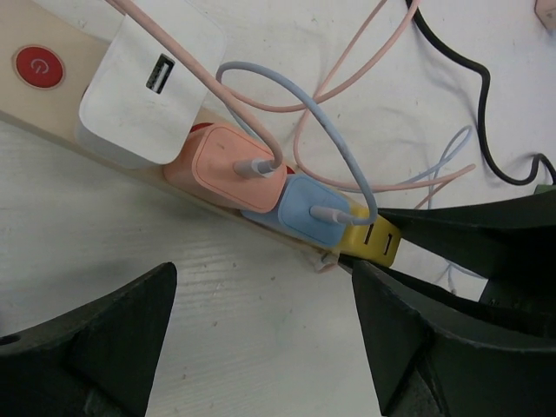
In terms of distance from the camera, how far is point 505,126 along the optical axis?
0.417 metres

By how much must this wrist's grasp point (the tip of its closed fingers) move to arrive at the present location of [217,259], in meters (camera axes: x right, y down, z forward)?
(-0.034, 0.006, 0.068)

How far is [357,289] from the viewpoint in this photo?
0.460 feet

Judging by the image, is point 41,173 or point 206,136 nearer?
point 206,136

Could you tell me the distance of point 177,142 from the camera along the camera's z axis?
113mm

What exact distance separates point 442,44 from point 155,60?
285 mm

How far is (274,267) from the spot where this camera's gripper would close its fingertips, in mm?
94

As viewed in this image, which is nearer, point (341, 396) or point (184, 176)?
point (184, 176)

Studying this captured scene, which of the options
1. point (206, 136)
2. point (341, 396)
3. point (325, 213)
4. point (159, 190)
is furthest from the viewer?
point (341, 396)

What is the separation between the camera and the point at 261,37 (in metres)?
0.220

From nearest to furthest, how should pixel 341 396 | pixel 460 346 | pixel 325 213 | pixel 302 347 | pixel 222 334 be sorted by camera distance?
pixel 460 346 → pixel 325 213 → pixel 222 334 → pixel 302 347 → pixel 341 396

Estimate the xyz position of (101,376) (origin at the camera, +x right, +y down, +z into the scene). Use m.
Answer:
(-0.045, 0.041, 0.084)

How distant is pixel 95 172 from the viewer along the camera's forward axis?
0.571ft

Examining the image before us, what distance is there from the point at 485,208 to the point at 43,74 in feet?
0.660

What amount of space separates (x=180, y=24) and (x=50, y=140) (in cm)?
9.3

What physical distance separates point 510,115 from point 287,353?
40.2 cm

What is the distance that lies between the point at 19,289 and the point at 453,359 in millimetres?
186

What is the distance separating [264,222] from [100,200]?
8.8cm

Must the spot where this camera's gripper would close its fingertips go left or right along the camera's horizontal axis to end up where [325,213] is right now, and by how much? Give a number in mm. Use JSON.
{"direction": "right", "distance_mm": 28}

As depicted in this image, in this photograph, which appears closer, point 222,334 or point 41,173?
point 41,173

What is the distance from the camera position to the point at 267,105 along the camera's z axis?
0.227m

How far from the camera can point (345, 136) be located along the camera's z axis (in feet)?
0.882

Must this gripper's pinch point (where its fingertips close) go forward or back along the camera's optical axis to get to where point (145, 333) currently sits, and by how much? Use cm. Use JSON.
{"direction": "back", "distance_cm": 3.6}

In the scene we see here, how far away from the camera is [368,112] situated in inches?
11.07

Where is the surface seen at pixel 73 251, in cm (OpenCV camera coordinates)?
(-10.7, 2.0, 17.1)

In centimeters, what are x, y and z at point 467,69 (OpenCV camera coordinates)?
(19.8, -15.2, 36.0)

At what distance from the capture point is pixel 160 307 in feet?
0.415
